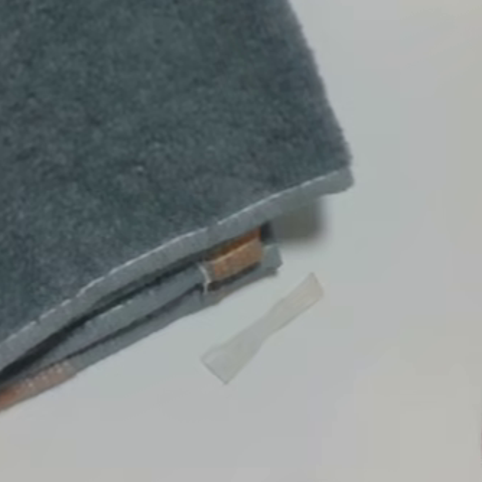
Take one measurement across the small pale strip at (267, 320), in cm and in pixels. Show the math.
Actual size ≈ 4.1 cm
Opposite edges: (212, 372), (315, 277)
Size in pixels = √((315 − 212)² + (372 − 277)²) = 140 px
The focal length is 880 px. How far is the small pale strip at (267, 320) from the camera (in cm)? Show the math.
Distance = focal length × actual size / size in pixels = 880 × 4.1 / 140 = 25.8 cm
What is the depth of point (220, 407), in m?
0.245
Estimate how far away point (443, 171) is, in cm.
26.9
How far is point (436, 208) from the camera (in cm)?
26.8
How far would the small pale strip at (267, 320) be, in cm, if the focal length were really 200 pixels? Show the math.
Distance = focal length × actual size / size in pixels = 200 × 4.1 / 140 = 5.9 cm
